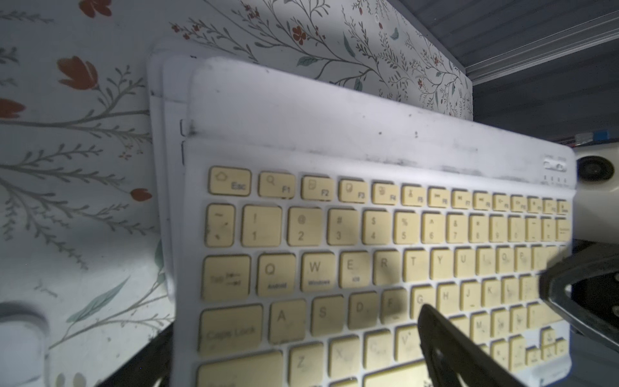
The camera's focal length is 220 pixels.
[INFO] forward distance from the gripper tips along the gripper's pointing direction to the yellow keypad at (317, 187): 16 mm
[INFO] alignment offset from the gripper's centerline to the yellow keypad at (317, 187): right by 3 mm and up by 51 mm
